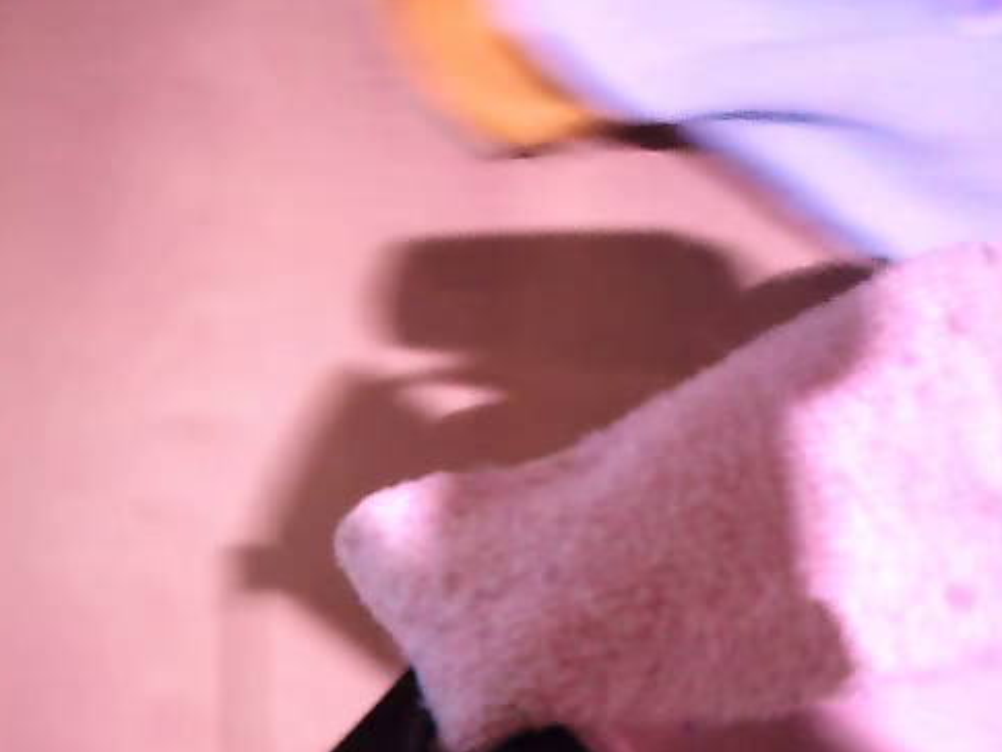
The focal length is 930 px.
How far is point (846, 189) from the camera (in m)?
0.203
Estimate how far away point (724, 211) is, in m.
0.230
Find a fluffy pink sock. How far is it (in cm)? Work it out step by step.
Pixel: (833, 513)
Edge pixels: (679, 387), (816, 699)
Size in the image = √((816 - 679)² + (699 - 387)²) = 341 px
Real size ≈ 5.1 cm
Distance = focal length × real size / size in the image = 930 × 5.1 / 341 = 13.9 cm
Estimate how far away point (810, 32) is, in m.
0.192
